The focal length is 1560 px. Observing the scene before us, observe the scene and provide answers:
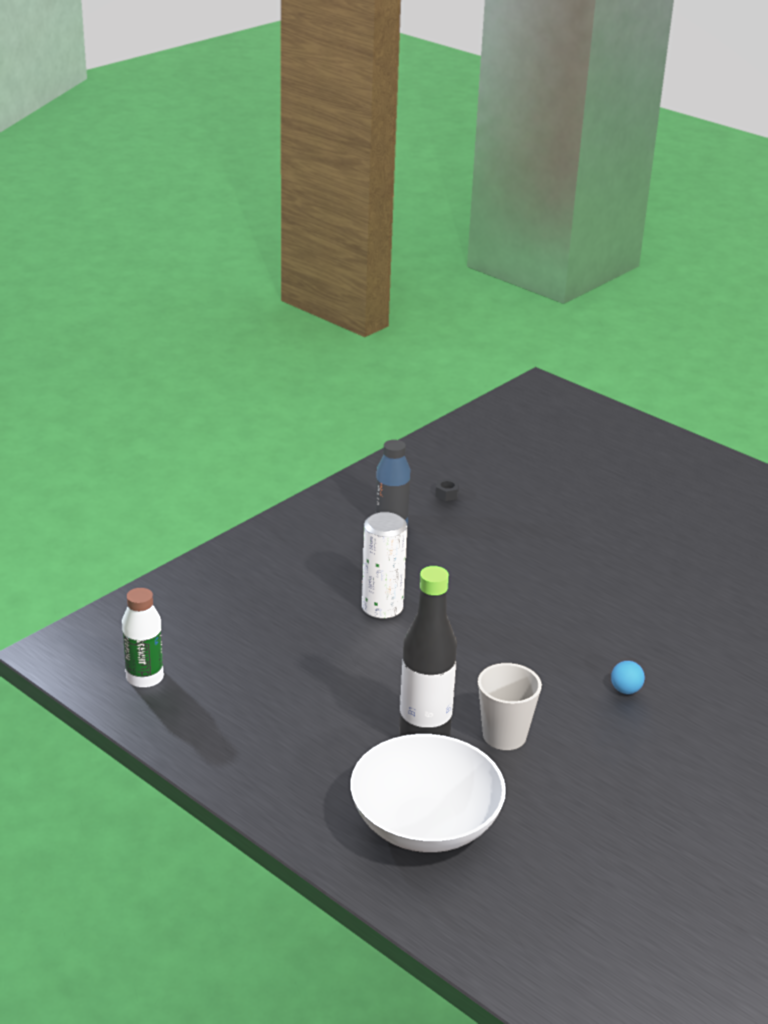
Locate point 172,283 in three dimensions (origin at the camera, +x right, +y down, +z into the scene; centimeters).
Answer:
(-67.9, -73.3, 500.7)

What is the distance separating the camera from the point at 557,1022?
4.857ft

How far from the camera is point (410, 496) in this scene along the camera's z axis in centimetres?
226.2

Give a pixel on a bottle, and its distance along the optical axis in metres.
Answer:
(429,662), 1.723 metres

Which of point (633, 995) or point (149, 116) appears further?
point (149, 116)

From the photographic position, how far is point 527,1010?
149.1 centimetres

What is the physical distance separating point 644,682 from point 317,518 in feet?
1.779

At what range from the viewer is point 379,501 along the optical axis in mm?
2164

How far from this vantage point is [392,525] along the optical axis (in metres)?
1.951

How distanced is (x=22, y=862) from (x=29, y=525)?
1.137m

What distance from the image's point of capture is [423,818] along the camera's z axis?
66.92 inches

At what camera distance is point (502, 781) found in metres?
1.683

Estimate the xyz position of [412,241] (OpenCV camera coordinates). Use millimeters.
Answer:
(98, -929, 5360)

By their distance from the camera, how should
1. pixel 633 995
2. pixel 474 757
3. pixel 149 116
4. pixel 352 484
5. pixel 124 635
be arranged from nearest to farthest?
1. pixel 633 995
2. pixel 474 757
3. pixel 124 635
4. pixel 352 484
5. pixel 149 116

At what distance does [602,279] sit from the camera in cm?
508.8

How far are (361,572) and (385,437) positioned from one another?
84.37 inches

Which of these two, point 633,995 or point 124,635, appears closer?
point 633,995

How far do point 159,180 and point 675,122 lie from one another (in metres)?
2.217
